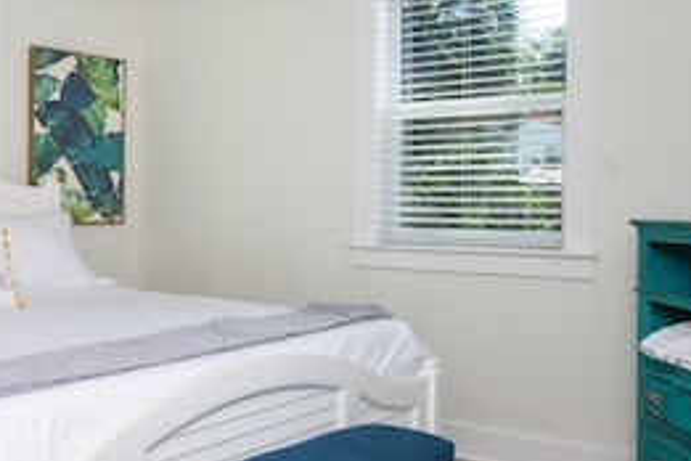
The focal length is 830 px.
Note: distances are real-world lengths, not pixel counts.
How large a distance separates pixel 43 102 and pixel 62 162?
0.33 m

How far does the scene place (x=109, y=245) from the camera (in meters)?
4.54

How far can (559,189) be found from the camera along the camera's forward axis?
3430 mm

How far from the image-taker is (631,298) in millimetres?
3231

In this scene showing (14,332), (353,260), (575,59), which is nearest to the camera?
(14,332)

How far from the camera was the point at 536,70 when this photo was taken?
348 cm

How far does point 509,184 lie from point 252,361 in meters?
1.76

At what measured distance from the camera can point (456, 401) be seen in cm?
365

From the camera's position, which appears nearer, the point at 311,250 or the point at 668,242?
the point at 668,242

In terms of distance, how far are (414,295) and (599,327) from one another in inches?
32.4

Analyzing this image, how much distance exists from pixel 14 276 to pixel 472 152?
2.00m

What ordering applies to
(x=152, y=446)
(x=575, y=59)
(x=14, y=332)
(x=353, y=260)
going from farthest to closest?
(x=353, y=260)
(x=575, y=59)
(x=14, y=332)
(x=152, y=446)

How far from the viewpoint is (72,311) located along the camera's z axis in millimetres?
2945

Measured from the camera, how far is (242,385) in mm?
2160

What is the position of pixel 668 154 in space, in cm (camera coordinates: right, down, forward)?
(118, -28, 315)

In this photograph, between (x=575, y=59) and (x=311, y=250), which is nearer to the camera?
(x=575, y=59)

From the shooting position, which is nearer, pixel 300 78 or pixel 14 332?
pixel 14 332

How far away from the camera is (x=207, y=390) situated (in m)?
2.06

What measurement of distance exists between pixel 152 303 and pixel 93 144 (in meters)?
1.56

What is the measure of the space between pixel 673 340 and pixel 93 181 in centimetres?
301

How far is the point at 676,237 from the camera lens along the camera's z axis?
268 cm

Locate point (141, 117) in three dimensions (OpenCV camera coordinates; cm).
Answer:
(-119, -65, 468)

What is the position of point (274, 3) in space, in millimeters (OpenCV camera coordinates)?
(-369, -1139, 4124)
